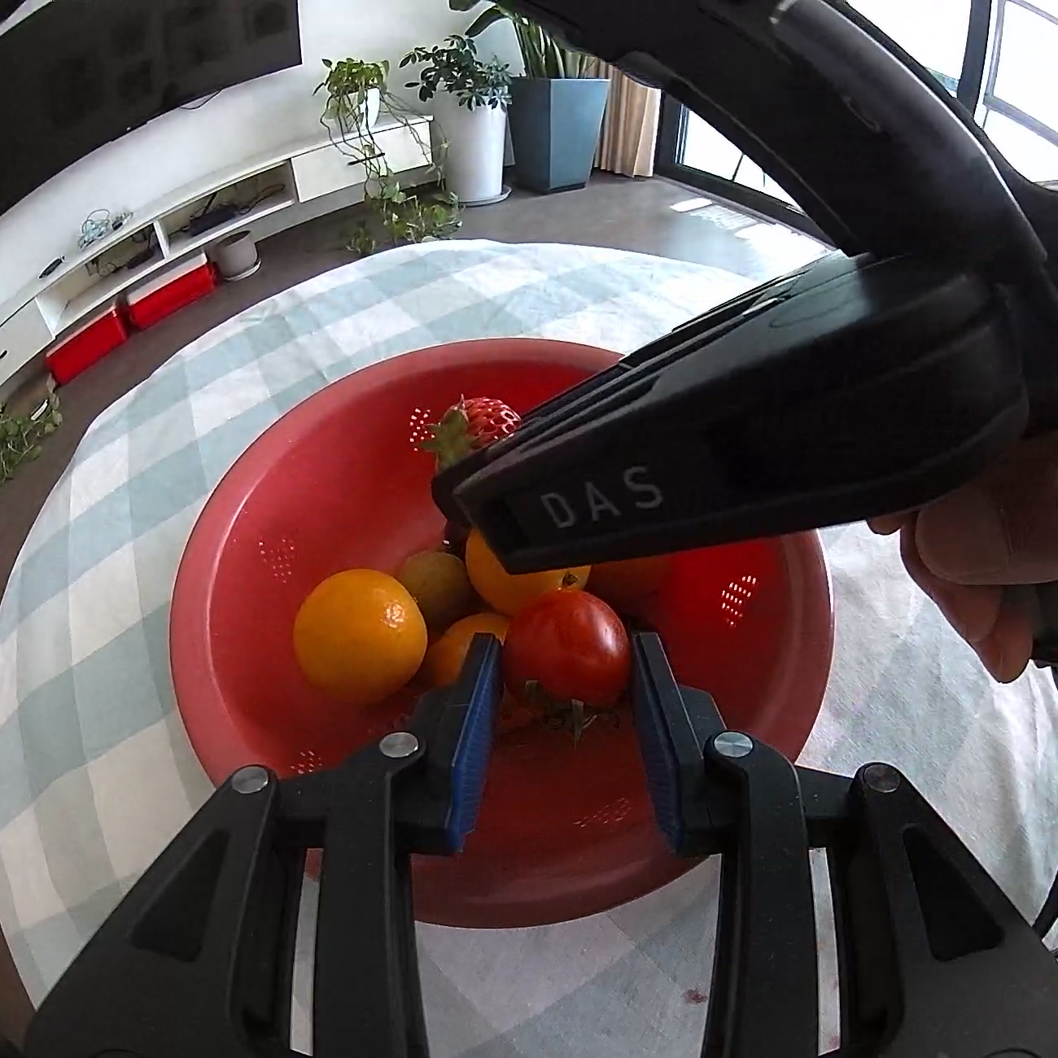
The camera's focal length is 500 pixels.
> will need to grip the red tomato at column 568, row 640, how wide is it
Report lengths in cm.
Around 2.9 cm across.
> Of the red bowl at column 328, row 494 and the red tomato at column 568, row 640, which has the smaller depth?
That would be the red tomato.
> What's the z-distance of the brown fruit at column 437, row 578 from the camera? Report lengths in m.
That's 0.158 m.
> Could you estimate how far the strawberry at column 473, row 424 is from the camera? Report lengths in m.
0.148 m, roughly.
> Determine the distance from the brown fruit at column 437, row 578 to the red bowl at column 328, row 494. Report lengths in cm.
approx 5.7 cm
